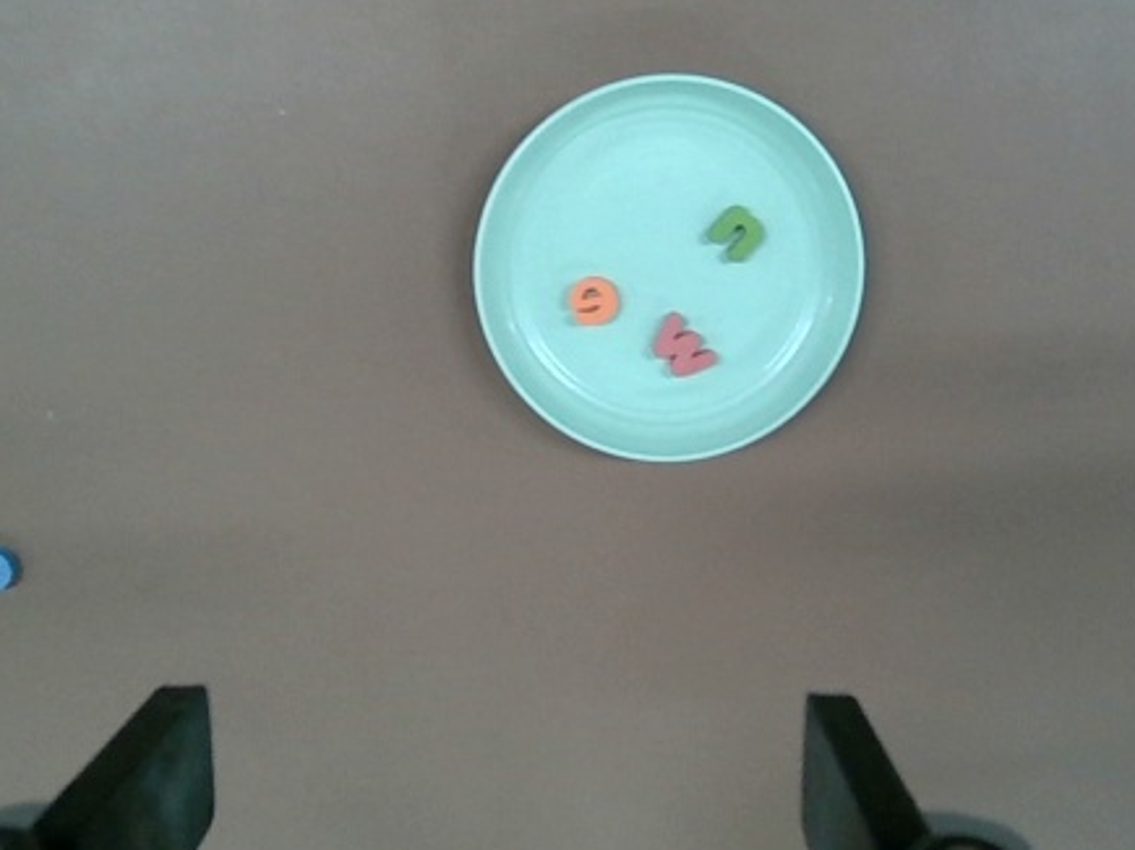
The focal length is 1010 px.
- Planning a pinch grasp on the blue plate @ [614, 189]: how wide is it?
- 19.7 cm
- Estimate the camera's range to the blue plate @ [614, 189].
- 52.8 cm
